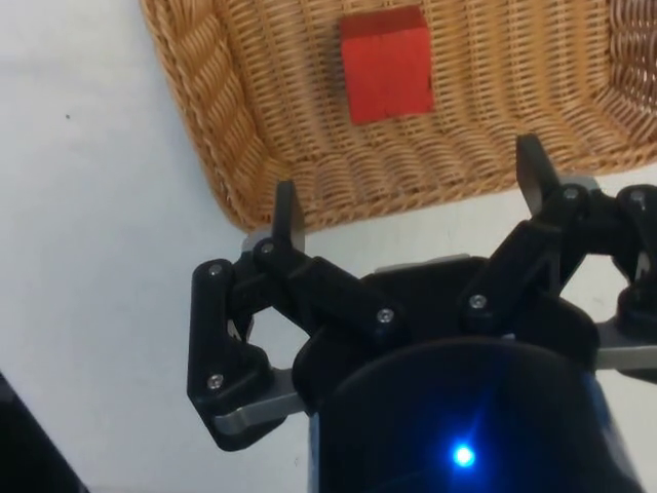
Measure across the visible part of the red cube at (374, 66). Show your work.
Real size ≈ 5.0 cm
Edge pixels: (343, 70), (430, 59)
Size in the image = √((430 − 343)² + (70 − 59)²) = 88 px
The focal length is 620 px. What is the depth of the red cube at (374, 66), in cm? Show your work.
Distance from the camera = focal length × real size / size in the image = 620 × 5.0 / 88 = 35.2 cm
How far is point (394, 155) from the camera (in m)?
0.427
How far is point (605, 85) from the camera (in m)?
0.419
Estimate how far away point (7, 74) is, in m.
0.421
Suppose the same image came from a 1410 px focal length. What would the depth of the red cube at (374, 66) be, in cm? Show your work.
Distance from the camera = focal length × real size / size in the image = 1410 × 5.0 / 88 = 80.1 cm
